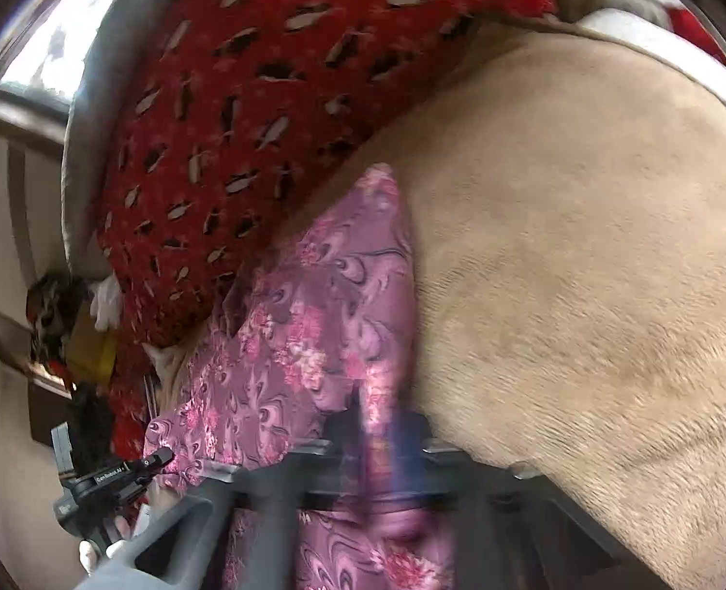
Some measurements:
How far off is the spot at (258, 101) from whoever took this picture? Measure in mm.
262 mm
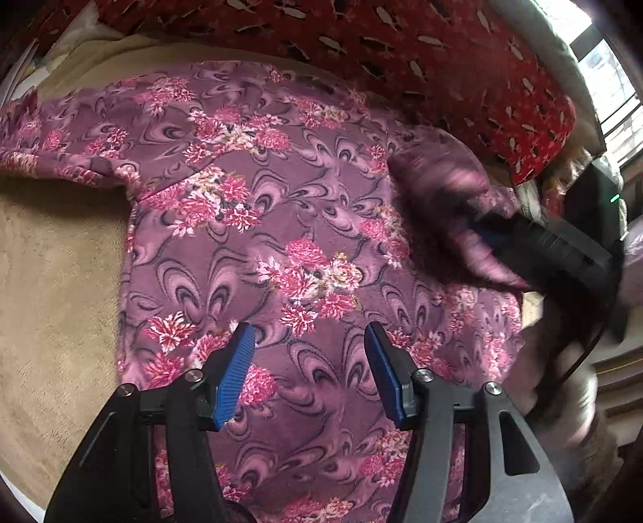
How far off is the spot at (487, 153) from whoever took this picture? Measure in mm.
391 mm
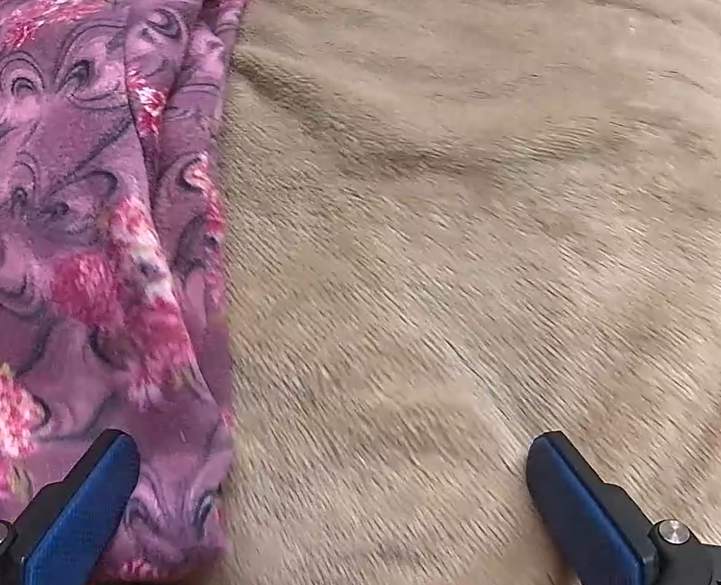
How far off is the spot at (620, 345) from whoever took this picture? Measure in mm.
125 mm
